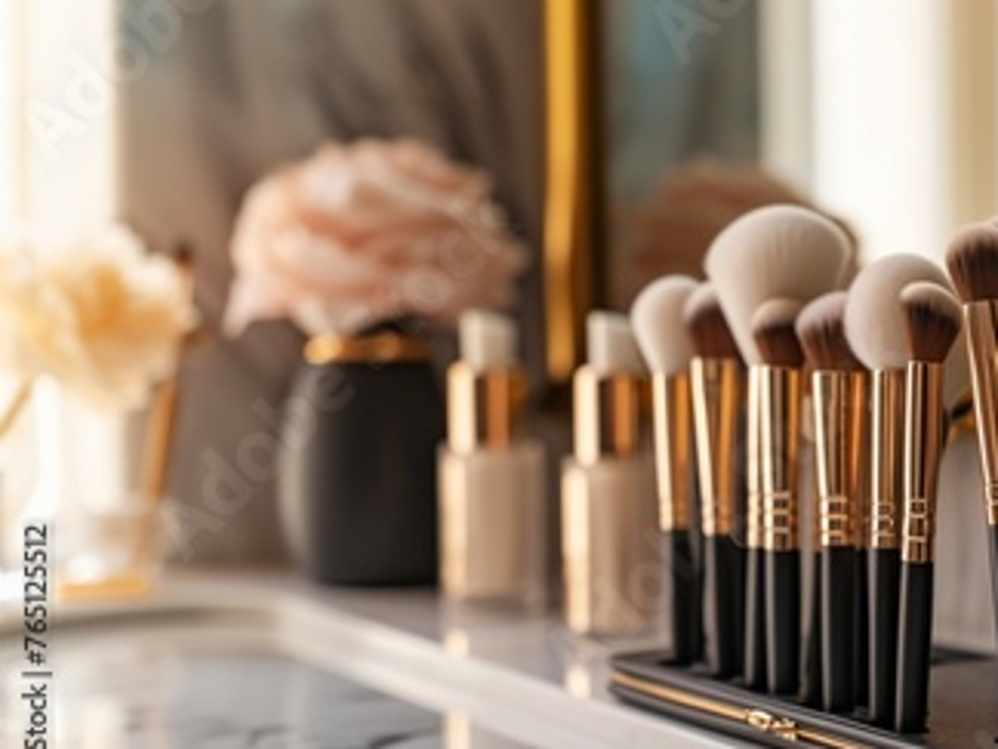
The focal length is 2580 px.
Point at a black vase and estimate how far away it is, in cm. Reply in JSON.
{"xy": [361, 470], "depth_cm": 133.1}
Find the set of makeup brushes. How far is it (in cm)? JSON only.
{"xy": [885, 448], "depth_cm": 82.8}
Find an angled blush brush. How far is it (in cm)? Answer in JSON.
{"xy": [996, 448], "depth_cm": 79.4}
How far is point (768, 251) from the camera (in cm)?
86.9
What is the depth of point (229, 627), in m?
1.277
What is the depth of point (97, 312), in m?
1.272
